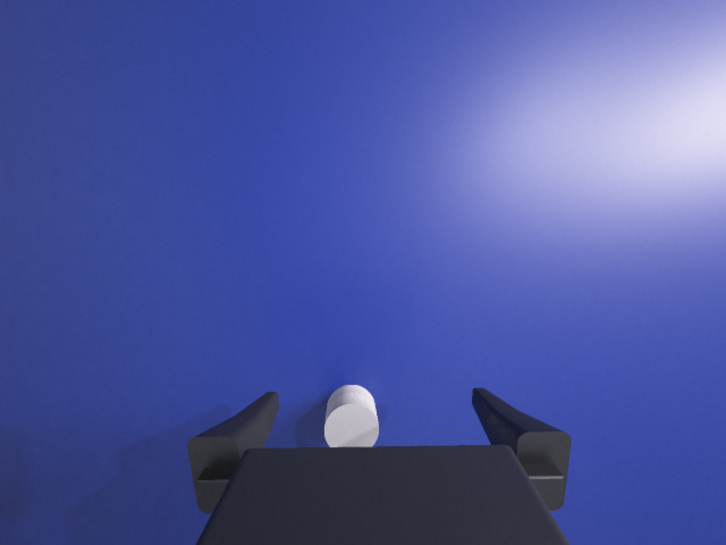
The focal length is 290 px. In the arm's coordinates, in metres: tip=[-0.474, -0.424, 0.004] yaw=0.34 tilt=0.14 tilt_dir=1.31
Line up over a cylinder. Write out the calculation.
Cylinder: at (351, 418)
Going straight down, the gripper lands at: (367, 363)
Gap right in the picture ≈ -0.012 m
Gap up in the picture ≈ -0.022 m
Picture right, in the arm's axes = (cos(yaw), sin(yaw)) = (cos(0.34), sin(0.34)) = (0.943, 0.333)
Picture up, in the arm's axes = (-sin(yaw), cos(yaw)) = (-0.333, 0.943)
Move = gap right × picture right + gap up × picture up = -0.012 × (0.943, 0.333) + (-0.022) × (-0.333, 0.943) = (-0.004, -0.025) m
Goal = tip + move = (-0.474, -0.424) + (-0.004, -0.025) = (-0.478, -0.449) m
Length of the move = √((-0.004)² + (-0.025)²) = 0.025 m
Already lined up (within 0.02 m)? 0.025 ≥ 0.02, so no
